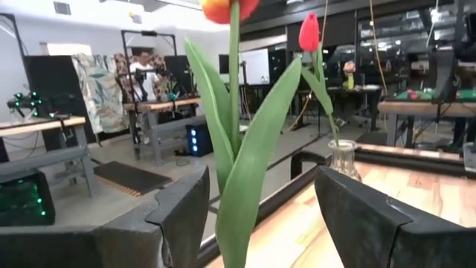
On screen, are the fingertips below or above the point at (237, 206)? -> above
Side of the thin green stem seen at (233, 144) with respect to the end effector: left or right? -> left
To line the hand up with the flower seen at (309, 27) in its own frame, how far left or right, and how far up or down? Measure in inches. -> 3.3 right, then 3.3 up
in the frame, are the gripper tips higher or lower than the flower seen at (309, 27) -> lower
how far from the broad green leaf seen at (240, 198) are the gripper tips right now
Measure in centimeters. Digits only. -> 1.4
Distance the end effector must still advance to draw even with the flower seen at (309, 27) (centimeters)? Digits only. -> 26.7
